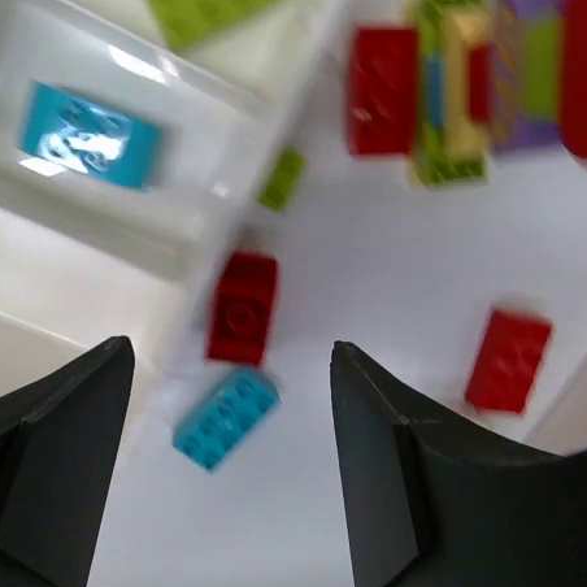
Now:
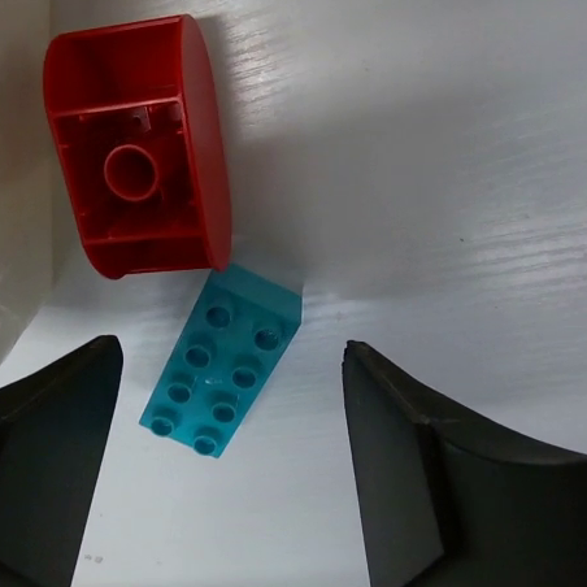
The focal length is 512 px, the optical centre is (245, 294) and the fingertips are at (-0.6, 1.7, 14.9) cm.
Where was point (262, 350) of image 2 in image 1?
[259, 413]
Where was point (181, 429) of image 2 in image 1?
[199, 452]
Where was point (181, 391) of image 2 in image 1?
[207, 429]
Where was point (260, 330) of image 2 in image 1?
[259, 402]
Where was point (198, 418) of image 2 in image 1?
[211, 447]
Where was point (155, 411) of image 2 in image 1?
[187, 439]
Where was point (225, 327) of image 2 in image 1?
[242, 397]
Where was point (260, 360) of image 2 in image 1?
[254, 419]
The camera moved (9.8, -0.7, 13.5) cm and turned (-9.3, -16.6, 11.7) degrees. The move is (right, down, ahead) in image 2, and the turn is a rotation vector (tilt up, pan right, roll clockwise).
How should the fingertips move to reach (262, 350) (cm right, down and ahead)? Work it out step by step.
Match in image 1: (259, 413)
Lens distortion: small
With the camera's turn undone = (259, 413) rotated by (9.3, 16.6, -11.7) degrees = (427, 311)
Parallax in x = 427 - 262 = 165 px
Pixels from centre = 427 - 245 = 182 px
Depth = (focal length * move right - pixels from centre * move ahead) / parallax = (512 * 9.8 - 182 * 13.5) / 165 = (5017.6 - 2457) / 165 = 2560.6 / 165 = 15.5 cm
Right of the camera = (x - centre x) * depth / focal length = (262 - 245) * 15.5 / 512 = 0.5 cm
Down from the camera = (y - centre y) * depth / focal length = (350 - 294) * 15.5 / 512 = 1.7 cm
Offset = (right, down, depth) - fingertips = (0.5, 1.7, 15.5) - (-0.6, 1.7, 14.9) = (1.1, 0.0, 0.6) cm
If I closed now, would that point be between the fingertips? yes
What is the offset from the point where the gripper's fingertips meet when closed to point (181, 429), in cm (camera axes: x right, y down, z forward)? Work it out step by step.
Match in image 1: (199, 452)
Lens distortion: small
With the camera's turn undone = (199, 452) rotated by (9.3, 16.6, -11.7) degrees = (372, 358)
Parallax in x = 372 - 181 = 191 px
Pixels from centre = 372 - 245 = 127 px
Depth = (focal length * move right - pixels from centre * move ahead) / parallax = (512 * 9.8 - 127 * 13.5) / 191 = (5017.6 - 1714.5) / 191 = 3303.1 / 191 = 17.3 cm
Right of the camera = (x - centre x) * depth / focal length = (181 - 245) * 17.3 / 512 = -2.2 cm
Down from the camera = (y - centre y) * depth / focal length = (429 - 294) * 17.3 / 512 = 4.6 cm
Offset = (right, down, depth) - fingertips = (-2.2, 4.6, 17.3) - (-0.6, 1.7, 14.9) = (-1.6, 2.9, 2.4) cm
If I closed now, would that point be between the fingertips? no
